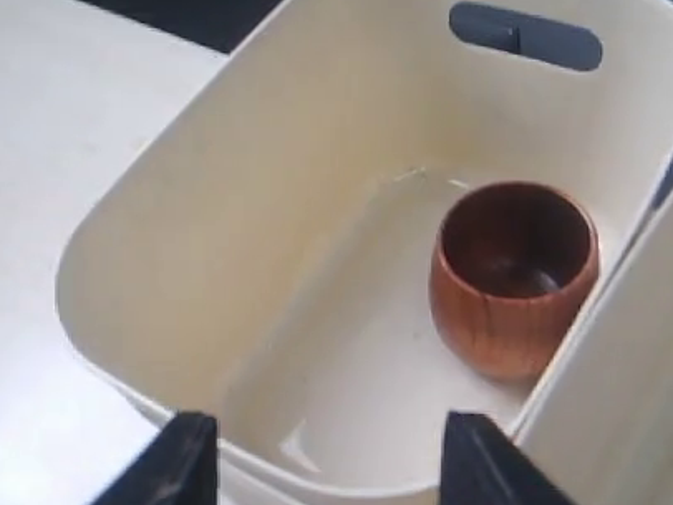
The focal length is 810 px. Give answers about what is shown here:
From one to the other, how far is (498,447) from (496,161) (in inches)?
14.23

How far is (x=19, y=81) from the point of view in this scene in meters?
0.609

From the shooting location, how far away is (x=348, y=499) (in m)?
0.224

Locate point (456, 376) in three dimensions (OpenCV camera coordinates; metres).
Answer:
(0.059, 0.061, 0.398)

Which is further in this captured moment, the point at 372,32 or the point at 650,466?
the point at 372,32

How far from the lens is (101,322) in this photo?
30.9 centimetres

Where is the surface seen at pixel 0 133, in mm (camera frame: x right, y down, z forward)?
(-235, -84, 576)

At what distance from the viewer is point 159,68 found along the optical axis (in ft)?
1.940

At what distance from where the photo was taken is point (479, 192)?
0.355m

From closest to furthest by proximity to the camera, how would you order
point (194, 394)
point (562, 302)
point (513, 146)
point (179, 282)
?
point (562, 302)
point (179, 282)
point (194, 394)
point (513, 146)

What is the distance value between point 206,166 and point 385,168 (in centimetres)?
14.3

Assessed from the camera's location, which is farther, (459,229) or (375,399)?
(375,399)

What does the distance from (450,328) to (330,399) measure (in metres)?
0.074

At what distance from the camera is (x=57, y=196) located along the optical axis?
0.528 meters

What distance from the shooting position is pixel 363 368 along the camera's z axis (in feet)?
1.341

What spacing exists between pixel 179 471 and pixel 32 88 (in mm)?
565

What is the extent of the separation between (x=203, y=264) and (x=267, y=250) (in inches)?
1.91

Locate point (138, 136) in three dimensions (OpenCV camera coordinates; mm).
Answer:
(-133, -78, 550)

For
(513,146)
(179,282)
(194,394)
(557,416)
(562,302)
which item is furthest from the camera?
(513,146)

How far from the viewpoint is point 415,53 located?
417mm

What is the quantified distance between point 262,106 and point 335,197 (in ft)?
0.298

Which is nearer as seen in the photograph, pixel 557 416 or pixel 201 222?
pixel 557 416

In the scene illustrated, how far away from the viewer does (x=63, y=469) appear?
407mm
